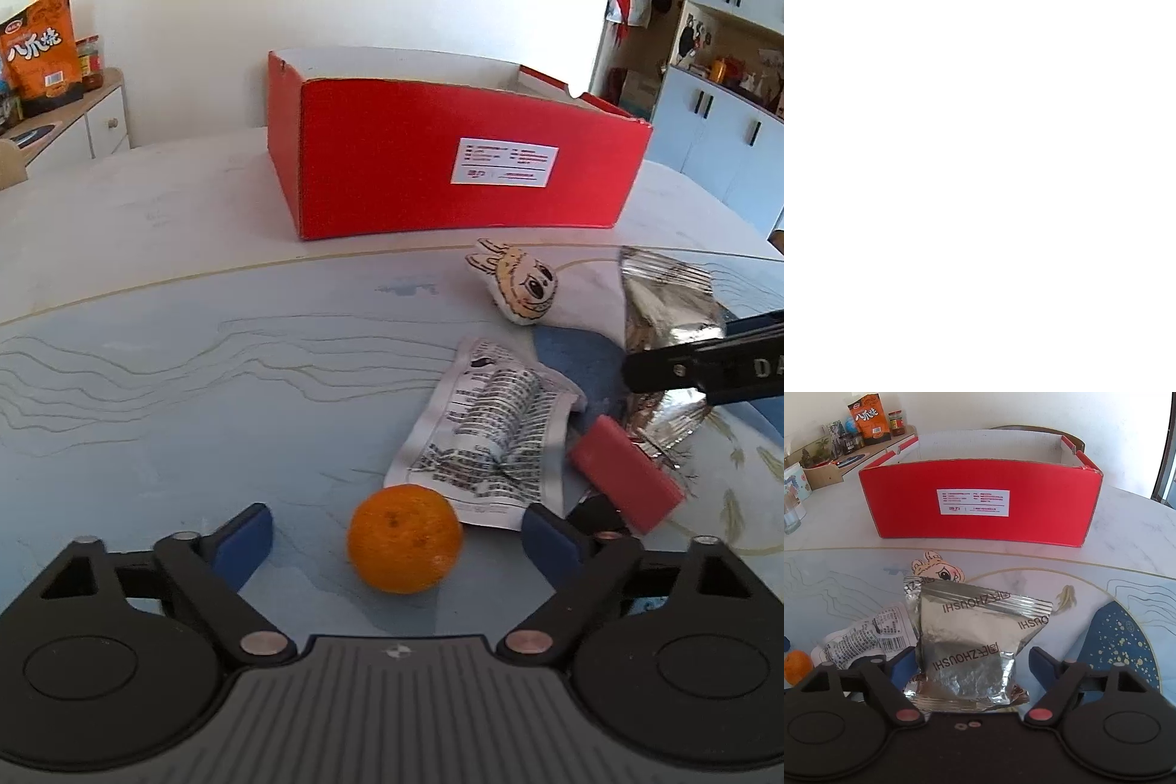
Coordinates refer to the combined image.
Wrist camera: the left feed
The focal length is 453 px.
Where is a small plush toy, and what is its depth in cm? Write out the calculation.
Position in the image: (523, 289)
Endpoints: (474, 252), (550, 309)
Apparent size = sqrt((550 - 474)^2 + (309 - 252)^2) = 95 px
Real size: about 5.3 cm
Depth = focal length * real size / apparent size = 453 * 5.3 / 95 = 25.3 cm
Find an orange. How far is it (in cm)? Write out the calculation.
Position in the image: (402, 539)
Endpoints: (349, 523), (458, 557)
Apparent size = sqrt((458 - 349)^2 + (557 - 523)^2) = 114 px
Real size: about 3.5 cm
Depth = focal length * real size / apparent size = 453 * 3.5 / 114 = 13.9 cm
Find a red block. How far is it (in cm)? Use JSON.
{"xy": [626, 476], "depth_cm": 16.4}
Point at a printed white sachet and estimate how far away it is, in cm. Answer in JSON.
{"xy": [493, 435], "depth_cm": 17.3}
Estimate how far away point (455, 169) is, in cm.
26.4
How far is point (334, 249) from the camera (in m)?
0.28
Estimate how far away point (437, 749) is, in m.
0.04
